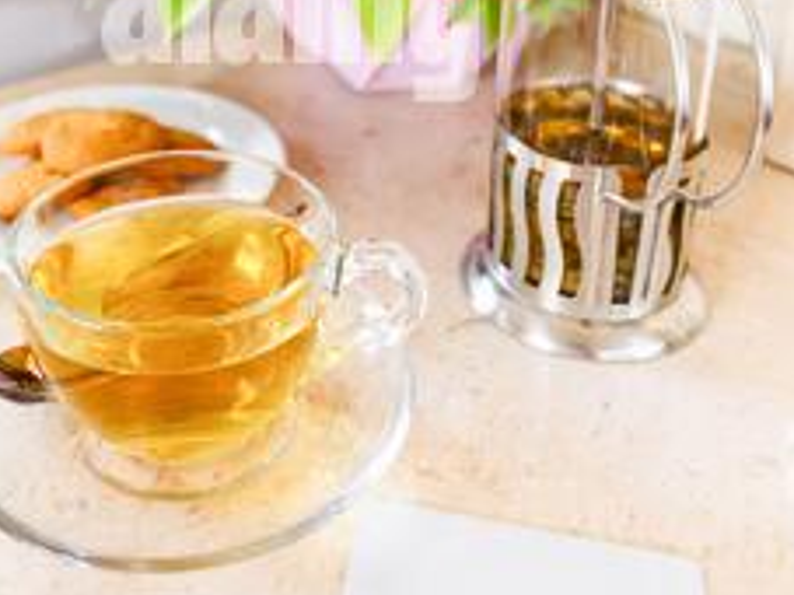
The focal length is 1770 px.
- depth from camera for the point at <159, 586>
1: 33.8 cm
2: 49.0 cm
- 2
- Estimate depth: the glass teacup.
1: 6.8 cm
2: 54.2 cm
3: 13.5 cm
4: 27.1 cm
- 2
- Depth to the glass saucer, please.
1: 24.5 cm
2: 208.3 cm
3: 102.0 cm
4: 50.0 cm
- 4
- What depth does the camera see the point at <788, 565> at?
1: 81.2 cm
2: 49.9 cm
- 2
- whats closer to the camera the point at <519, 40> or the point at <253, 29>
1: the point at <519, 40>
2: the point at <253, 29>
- 1
